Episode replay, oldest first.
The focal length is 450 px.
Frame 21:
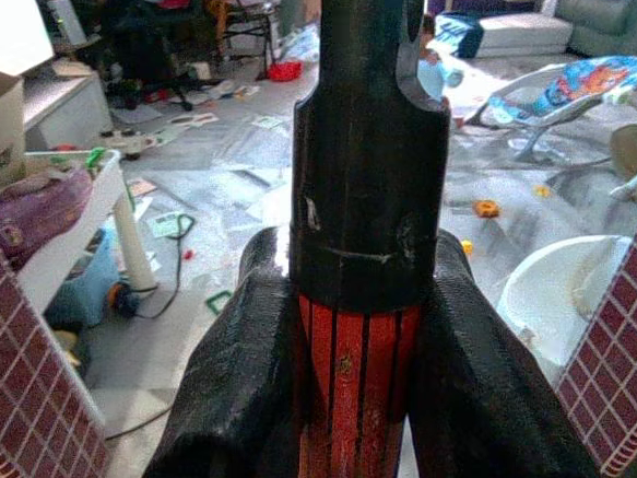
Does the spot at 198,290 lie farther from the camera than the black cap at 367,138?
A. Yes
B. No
A. Yes

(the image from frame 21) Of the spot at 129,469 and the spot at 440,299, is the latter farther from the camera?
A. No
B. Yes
A. No

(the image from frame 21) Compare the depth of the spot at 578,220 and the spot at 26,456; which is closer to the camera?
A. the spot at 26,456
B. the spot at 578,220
A. the spot at 26,456

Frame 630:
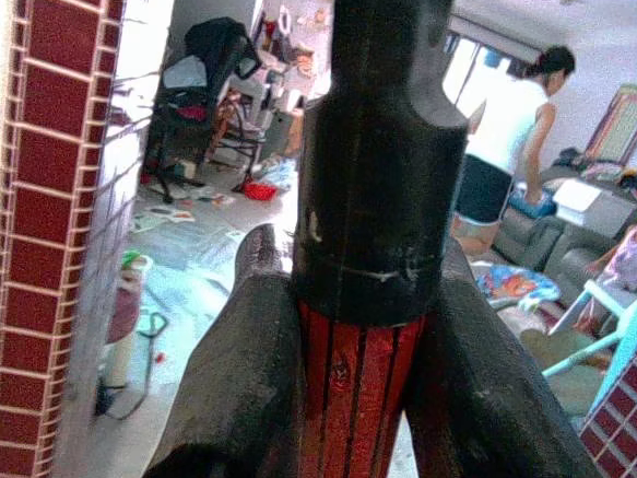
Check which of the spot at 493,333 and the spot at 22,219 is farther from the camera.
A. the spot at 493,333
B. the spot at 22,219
B. the spot at 22,219

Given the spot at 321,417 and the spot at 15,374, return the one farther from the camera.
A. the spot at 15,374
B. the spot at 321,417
A. the spot at 15,374

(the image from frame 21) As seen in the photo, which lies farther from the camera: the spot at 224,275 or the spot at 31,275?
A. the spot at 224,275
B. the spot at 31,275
A. the spot at 224,275

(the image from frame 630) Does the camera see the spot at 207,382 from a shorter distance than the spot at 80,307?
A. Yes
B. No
A. Yes

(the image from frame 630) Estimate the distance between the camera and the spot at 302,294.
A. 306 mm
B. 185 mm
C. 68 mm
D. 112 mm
C. 68 mm

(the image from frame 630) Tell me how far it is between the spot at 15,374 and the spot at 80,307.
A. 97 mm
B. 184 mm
A. 97 mm

